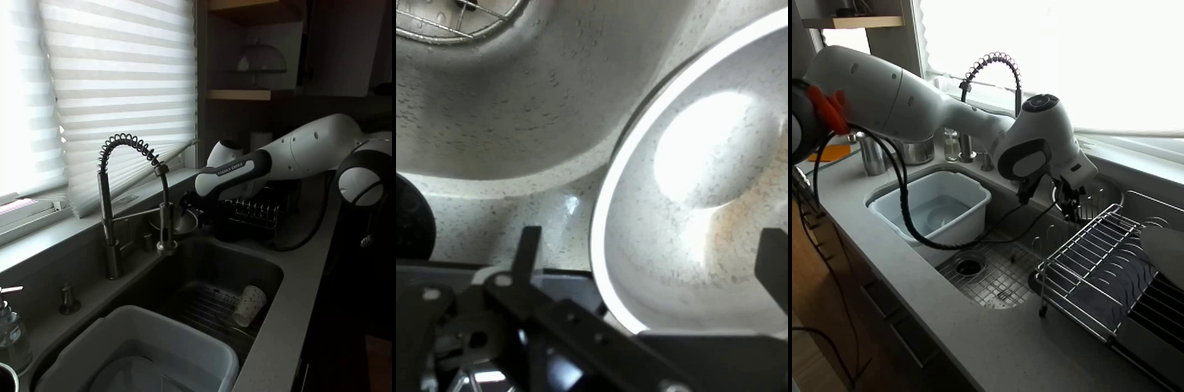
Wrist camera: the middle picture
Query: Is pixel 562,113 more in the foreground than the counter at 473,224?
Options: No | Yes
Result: No
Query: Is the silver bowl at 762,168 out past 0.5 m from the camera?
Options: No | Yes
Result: No
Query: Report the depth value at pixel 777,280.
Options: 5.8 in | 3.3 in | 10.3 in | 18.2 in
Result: 5.8 in
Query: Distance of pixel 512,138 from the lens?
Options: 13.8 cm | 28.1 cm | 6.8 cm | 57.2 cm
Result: 28.1 cm
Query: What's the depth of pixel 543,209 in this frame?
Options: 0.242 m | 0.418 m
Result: 0.242 m
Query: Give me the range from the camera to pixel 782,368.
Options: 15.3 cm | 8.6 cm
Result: 8.6 cm
